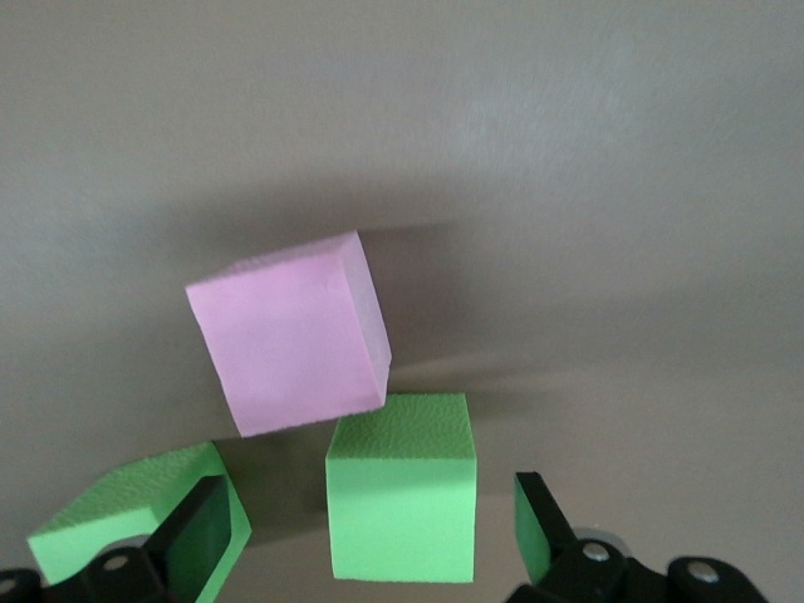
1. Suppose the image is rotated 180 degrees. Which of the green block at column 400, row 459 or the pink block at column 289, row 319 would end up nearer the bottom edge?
The pink block.
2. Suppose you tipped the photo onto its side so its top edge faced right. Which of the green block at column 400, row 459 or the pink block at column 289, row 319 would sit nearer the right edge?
The pink block.
